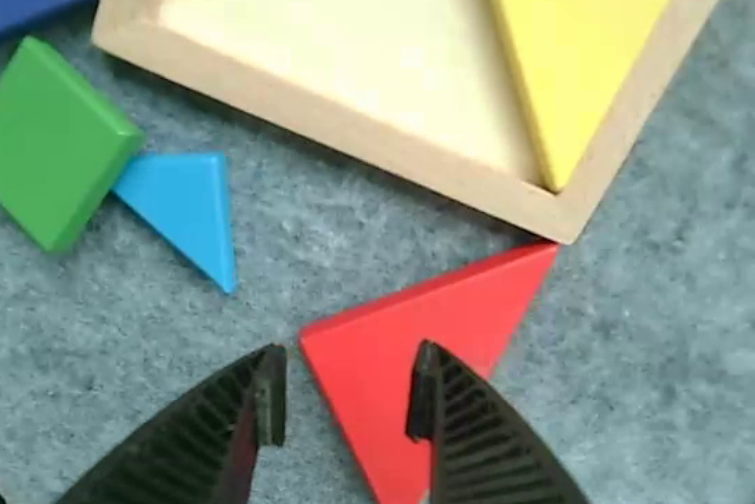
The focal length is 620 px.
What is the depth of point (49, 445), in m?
0.180
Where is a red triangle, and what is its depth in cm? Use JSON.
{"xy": [360, 352], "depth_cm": 15.6}
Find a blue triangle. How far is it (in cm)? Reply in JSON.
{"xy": [179, 193], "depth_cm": 14.8}
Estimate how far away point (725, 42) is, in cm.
14.0
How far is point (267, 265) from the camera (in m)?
0.161
